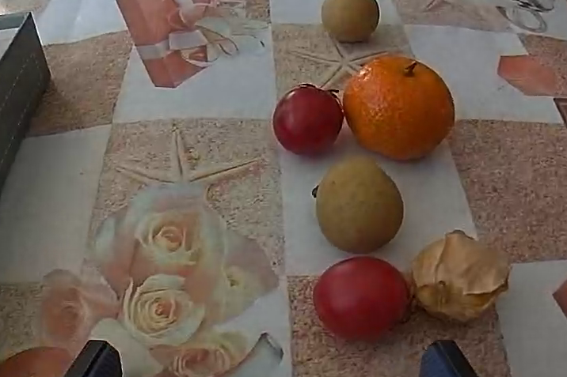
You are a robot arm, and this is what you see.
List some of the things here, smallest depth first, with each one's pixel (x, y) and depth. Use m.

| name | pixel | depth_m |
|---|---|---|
| dried physalis fruit | [458, 277] | 0.116 |
| red cherry tomato | [358, 298] | 0.119 |
| red cherry tomato | [307, 120] | 0.155 |

